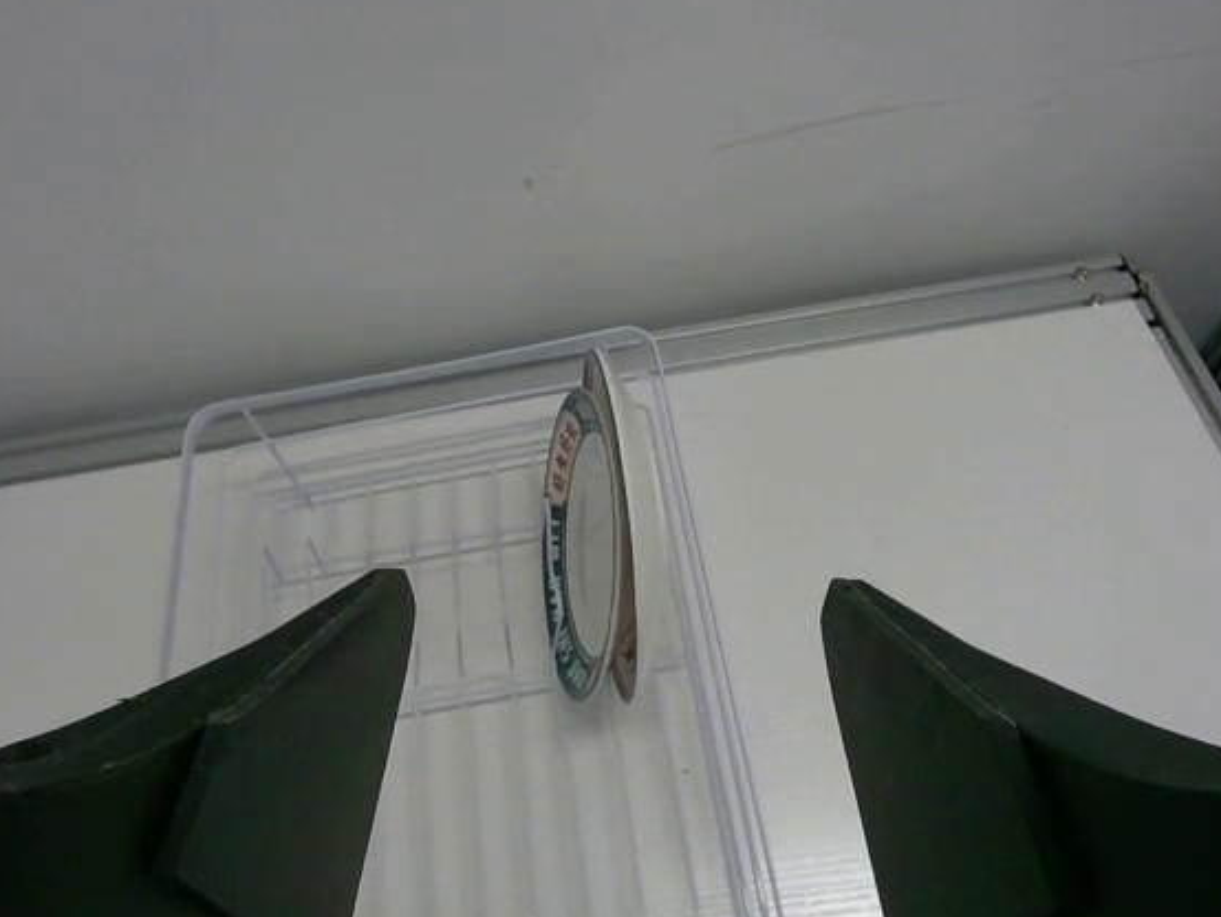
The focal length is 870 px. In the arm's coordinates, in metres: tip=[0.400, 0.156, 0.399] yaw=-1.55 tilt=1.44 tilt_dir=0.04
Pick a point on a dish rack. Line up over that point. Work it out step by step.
Dish rack: pixel (563, 845)
Spot straight below the gripper: (715, 904)
Error right in the image ≈ -0.087 m
Error up in the image ≈ 0.034 m
Image right, in the arm's axes = (cos(yaw), sin(yaw)) = (cos(-1.55), sin(-1.55)) = (0.021, -1.000)
Image up, in the arm's axes = (-sin(yaw), cos(yaw)) = (1.000, 0.021)
Move = error right × image right + error up × image up = -0.087 × (0.021, -1.000) + 0.034 × (1.000, 0.021) = (0.032, 0.088) m
Goal = tip + move = (0.400, 0.156) + (0.032, 0.088) = (0.432, 0.244) m
Length of the move = √(0.032² + 0.088²) = 0.094 m
Lined up to begin with (within 0.02 m)? 0.094 ≥ 0.02, so no
